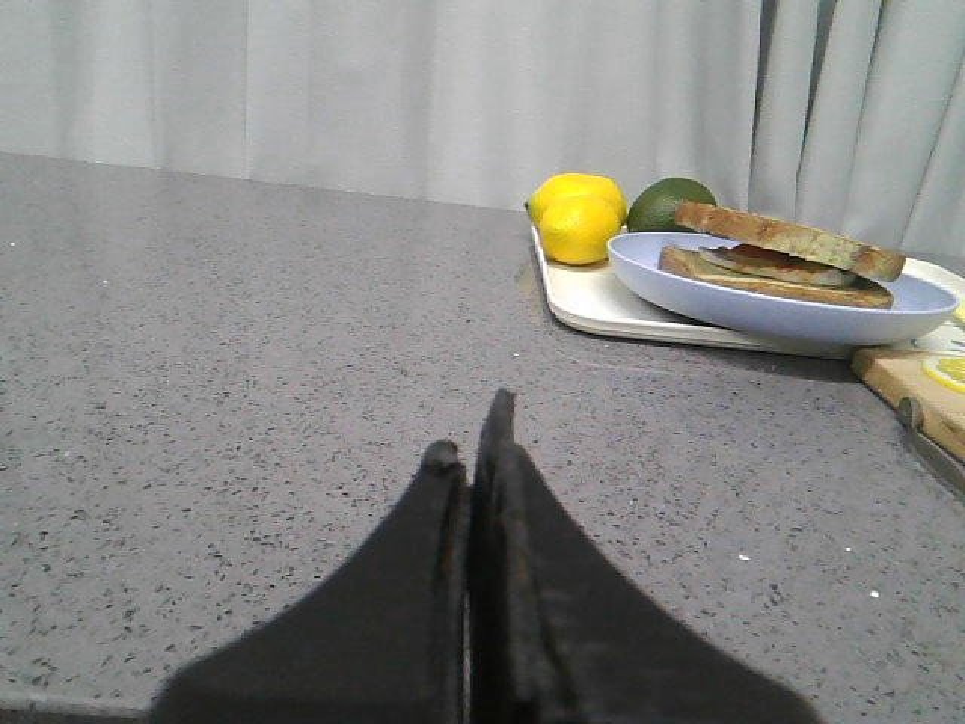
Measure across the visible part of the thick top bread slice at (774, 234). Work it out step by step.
True size ≈ 15.5 cm
Edges: (677, 208), (902, 269)
Apparent size = √((902 - 677)² + (269 - 208)²) = 233 px
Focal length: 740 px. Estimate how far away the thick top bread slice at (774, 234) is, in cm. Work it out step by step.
Distance = focal length · true size / apparent size = 740 · 15.5 / 233 = 49.2 cm
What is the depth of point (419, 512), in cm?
9.5
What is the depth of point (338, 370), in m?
0.374
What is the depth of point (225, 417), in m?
0.320
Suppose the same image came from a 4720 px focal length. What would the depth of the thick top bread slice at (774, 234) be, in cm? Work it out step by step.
Distance = focal length · true size / apparent size = 4720 · 15.5 / 233 = 314.0 cm
